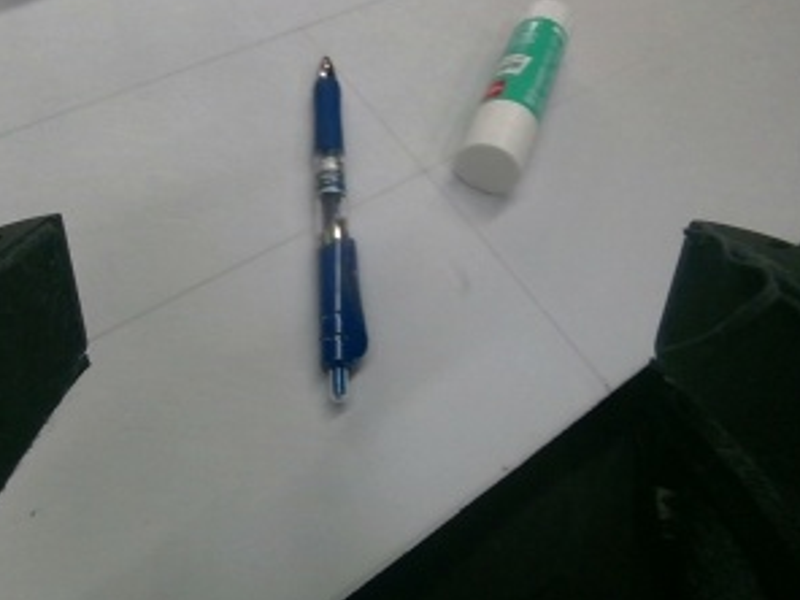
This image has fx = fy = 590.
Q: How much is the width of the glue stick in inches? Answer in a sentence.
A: The glue stick is approximately 0.9 inches in width.
